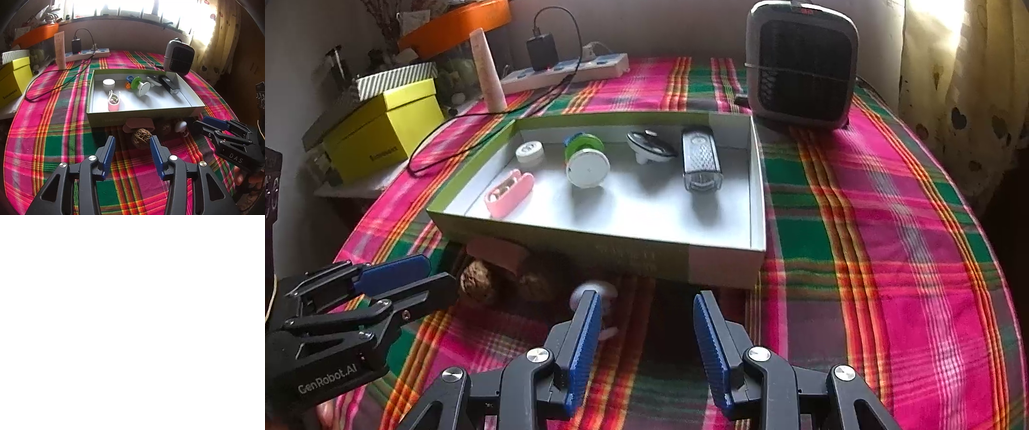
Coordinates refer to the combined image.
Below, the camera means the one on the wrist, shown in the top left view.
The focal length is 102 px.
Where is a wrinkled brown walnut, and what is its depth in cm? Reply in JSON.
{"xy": [142, 137], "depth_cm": 13.5}
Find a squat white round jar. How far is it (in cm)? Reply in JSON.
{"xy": [109, 83], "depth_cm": 21.2}
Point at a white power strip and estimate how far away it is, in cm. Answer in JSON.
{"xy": [87, 53], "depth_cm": 34.8}
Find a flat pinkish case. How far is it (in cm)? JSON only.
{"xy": [139, 126], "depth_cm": 14.8}
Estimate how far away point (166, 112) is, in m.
0.17
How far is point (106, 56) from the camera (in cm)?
38.1
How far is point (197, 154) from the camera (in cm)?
14.7
